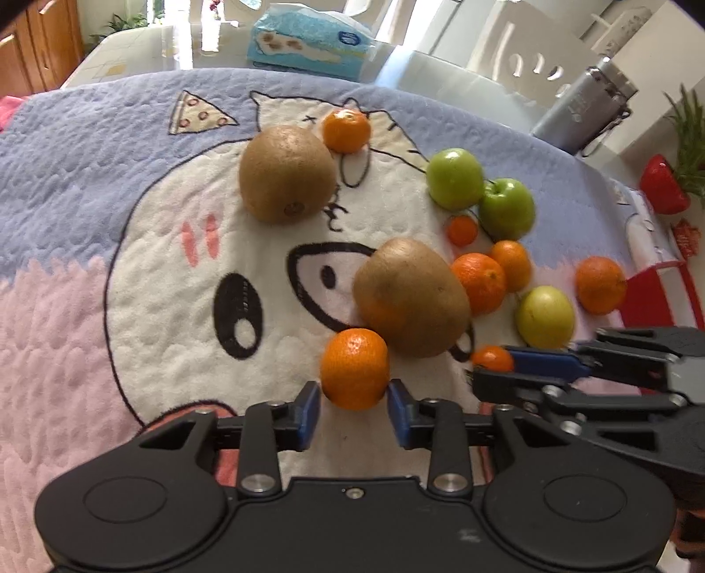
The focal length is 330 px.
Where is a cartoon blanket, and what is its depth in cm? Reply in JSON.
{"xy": [131, 287], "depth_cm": 15.3}
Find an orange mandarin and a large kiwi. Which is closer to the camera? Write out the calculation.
Orange mandarin: at (354, 368), depth ≈ 13.7 cm
Large kiwi: at (412, 297), depth ≈ 15.9 cm
Compare the depths: 13.7 < 15.9
Answer: orange mandarin
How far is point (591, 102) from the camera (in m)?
0.288
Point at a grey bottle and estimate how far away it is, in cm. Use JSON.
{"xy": [586, 110], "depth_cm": 30.2}
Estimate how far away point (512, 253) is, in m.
0.212
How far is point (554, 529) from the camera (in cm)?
4.0
